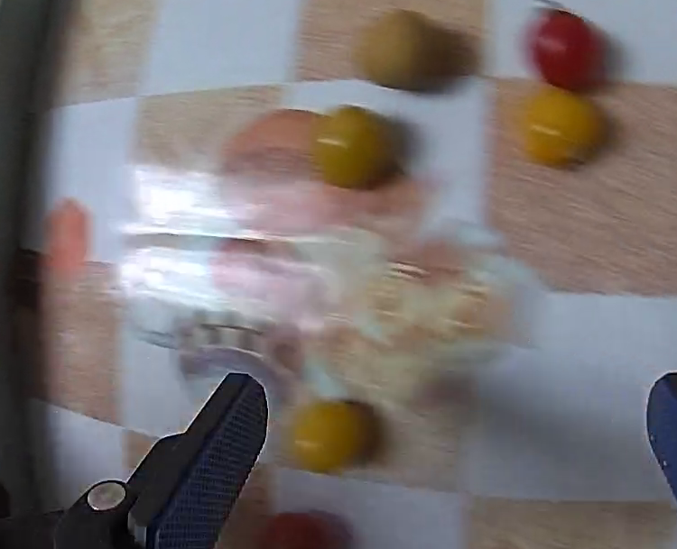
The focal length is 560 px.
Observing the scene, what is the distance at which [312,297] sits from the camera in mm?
174

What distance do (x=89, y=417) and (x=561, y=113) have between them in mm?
208

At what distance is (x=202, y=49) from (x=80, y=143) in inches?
2.69

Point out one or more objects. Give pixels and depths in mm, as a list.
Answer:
- red tomato (300, 544): 159 mm
- yellow tomato (331, 435): 156 mm

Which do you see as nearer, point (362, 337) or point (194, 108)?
point (362, 337)

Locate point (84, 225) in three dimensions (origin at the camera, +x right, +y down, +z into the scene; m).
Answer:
(-0.105, -0.018, 0.210)

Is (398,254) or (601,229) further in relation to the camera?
(398,254)

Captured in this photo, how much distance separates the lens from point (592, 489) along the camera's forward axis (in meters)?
0.144

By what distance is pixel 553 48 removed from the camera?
0.132m

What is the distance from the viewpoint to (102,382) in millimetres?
208

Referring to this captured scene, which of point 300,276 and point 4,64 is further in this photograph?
point 4,64

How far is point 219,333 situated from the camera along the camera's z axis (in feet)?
0.612

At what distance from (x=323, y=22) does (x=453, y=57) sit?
0.047m

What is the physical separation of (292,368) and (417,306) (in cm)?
4.6

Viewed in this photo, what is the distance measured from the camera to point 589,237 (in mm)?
145

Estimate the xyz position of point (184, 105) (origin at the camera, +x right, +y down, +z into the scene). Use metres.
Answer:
(-0.059, -0.060, 0.193)

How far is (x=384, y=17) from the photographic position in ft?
0.480

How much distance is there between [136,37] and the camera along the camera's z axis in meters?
0.203
